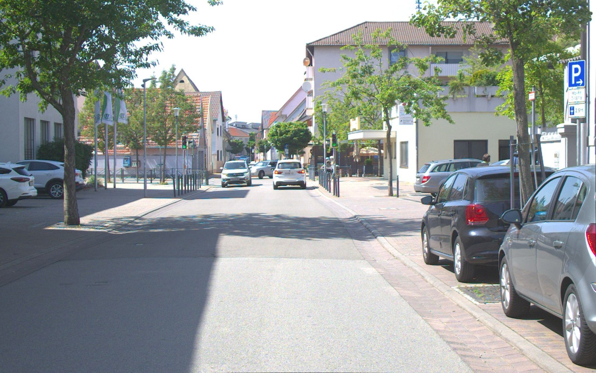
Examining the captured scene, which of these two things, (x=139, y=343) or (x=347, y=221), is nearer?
(x=139, y=343)

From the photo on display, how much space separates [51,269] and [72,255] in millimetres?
2225

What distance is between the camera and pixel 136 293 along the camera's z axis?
523 inches

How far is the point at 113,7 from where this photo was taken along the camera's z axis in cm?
2423

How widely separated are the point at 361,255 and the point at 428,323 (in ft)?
23.7

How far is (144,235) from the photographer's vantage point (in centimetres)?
2290

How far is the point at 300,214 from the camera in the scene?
1104 inches

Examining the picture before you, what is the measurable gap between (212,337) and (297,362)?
4.60ft

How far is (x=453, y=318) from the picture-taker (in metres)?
11.1

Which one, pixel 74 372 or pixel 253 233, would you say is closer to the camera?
pixel 74 372

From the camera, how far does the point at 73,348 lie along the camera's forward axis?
9.71m

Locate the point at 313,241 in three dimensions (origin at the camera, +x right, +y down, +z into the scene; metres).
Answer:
(0.34, 1.10, 20.31)

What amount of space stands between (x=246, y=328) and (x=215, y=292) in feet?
9.19

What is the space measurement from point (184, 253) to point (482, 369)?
10.5m

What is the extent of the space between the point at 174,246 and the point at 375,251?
12.5 ft

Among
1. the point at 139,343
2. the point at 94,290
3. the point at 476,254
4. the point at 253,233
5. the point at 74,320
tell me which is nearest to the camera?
the point at 139,343

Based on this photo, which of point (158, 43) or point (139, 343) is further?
point (158, 43)

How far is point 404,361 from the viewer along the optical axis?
28.6ft

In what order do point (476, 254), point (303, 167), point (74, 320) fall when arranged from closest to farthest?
point (74, 320) → point (476, 254) → point (303, 167)

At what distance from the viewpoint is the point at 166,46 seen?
27.1 meters

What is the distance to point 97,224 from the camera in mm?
25466

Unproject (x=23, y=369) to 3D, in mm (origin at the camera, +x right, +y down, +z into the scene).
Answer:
(-2253, 1532, 8780)

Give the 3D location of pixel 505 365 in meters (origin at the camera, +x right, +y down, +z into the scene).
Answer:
(1.69, 1.46, 8.57)
